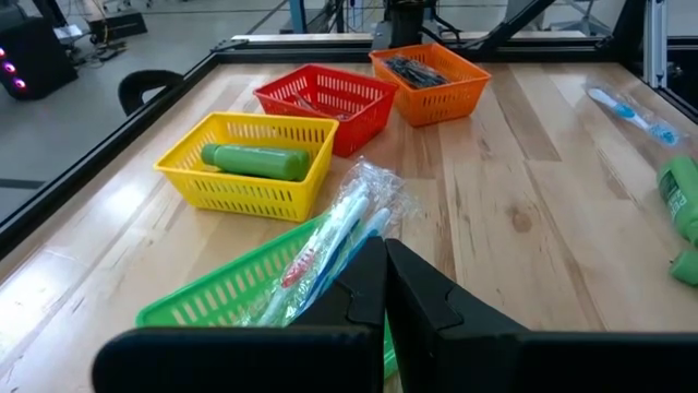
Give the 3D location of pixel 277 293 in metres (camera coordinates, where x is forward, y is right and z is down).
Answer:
(0.215, -0.045, 0.057)

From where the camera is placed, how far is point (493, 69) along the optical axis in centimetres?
59.6

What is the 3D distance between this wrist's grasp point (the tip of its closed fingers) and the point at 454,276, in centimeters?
19.3

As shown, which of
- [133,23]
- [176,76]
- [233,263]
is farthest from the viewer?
[133,23]

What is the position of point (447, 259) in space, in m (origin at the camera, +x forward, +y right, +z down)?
(0.297, 0.081, 0.050)

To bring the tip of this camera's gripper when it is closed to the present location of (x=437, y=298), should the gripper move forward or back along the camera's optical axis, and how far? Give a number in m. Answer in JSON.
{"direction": "back", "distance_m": 0.042}

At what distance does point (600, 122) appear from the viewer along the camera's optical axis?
448 millimetres

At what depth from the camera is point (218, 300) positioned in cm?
22.9

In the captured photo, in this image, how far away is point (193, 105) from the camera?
0.547 m

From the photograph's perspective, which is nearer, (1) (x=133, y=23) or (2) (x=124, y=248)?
(2) (x=124, y=248)

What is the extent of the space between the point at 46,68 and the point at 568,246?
11.358ft

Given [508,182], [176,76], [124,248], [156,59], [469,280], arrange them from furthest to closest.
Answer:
[156,59] → [176,76] → [508,182] → [124,248] → [469,280]

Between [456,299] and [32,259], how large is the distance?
0.402 metres

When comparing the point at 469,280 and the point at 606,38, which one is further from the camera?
the point at 606,38

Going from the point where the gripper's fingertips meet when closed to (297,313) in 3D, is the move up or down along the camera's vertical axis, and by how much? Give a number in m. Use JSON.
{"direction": "down", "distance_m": 0.044}

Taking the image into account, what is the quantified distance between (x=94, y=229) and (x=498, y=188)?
0.407m

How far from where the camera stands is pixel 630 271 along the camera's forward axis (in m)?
0.276

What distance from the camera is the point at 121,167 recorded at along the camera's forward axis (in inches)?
16.78

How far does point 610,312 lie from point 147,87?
2.081 ft

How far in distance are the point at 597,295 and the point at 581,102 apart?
0.340 meters

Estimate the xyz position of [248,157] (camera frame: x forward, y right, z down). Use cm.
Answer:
(34.1, -10.0, -4.0)

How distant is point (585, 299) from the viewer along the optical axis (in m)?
0.260

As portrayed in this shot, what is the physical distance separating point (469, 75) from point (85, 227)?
1.571 ft

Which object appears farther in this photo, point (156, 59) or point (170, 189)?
point (156, 59)

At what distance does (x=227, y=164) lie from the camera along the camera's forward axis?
351mm

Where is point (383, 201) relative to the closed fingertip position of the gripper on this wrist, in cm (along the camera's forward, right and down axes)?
(13.0, 1.2, -1.8)

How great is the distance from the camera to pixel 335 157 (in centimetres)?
42.0
